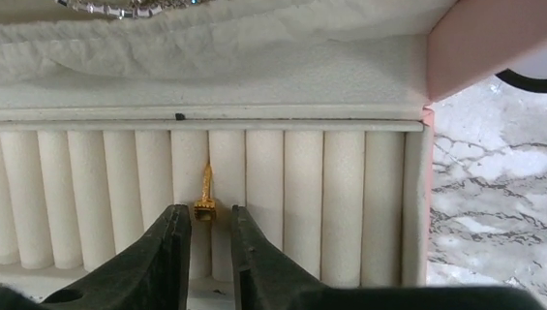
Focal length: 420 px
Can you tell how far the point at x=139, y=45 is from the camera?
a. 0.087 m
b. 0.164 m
a.
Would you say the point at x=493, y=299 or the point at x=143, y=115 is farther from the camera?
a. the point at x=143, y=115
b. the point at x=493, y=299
a.
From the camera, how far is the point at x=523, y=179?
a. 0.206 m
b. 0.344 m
a.
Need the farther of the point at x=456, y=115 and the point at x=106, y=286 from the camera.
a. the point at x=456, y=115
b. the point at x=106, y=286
a.
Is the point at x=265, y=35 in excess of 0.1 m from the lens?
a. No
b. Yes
a.
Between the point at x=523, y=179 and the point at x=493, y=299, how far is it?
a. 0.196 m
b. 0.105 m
a.
